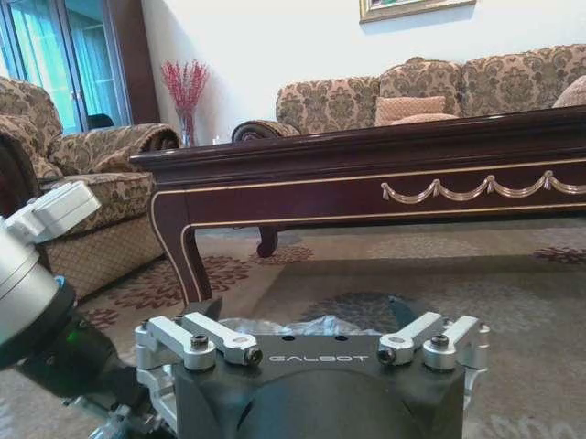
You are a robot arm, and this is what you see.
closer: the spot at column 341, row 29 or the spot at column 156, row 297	spot at column 156, row 297
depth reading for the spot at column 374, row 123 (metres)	2.49
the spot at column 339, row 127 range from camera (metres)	2.55
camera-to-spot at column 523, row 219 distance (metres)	1.86
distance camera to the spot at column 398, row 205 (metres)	0.83
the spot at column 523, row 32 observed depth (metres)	2.47
